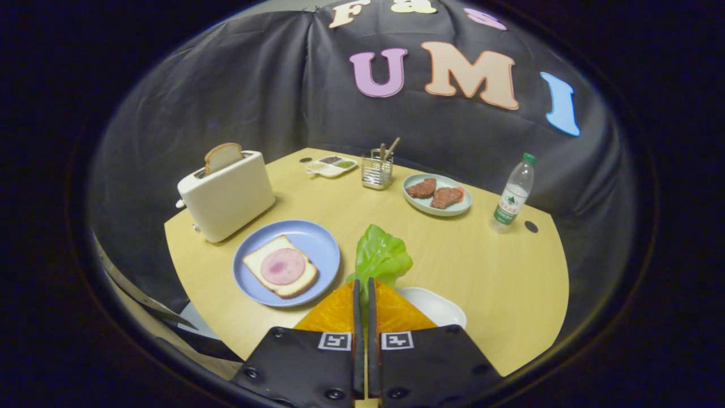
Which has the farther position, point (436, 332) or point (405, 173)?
point (405, 173)

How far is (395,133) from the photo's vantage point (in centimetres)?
74.5

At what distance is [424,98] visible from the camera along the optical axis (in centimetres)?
57.3

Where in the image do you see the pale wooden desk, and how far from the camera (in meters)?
[498,283], 0.268 meters

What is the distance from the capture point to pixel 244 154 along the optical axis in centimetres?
35.5

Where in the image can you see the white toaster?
(226, 198)

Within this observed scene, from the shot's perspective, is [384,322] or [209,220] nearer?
[384,322]

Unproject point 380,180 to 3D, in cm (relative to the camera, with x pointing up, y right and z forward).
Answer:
(10.0, 3.6, 52.1)

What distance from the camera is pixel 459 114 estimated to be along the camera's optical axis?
0.540m

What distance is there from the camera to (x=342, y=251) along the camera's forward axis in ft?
1.145

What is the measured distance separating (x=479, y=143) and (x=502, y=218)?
37.8 cm

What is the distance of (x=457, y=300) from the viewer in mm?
254

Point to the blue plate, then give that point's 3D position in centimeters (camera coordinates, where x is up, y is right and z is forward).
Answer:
[317, 241], at (-6.7, -9.8, 34.9)

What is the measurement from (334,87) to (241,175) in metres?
0.748

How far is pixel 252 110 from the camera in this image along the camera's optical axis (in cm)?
64.6

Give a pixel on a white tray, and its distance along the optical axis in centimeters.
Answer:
(439, 306), 24.2 centimeters

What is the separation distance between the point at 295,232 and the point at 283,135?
0.788 metres

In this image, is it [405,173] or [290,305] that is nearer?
[290,305]

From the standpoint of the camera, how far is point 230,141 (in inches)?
25.21

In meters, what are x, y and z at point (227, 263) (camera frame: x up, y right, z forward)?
(-0.129, -0.302, 0.303)

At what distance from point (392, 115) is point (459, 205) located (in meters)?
0.527
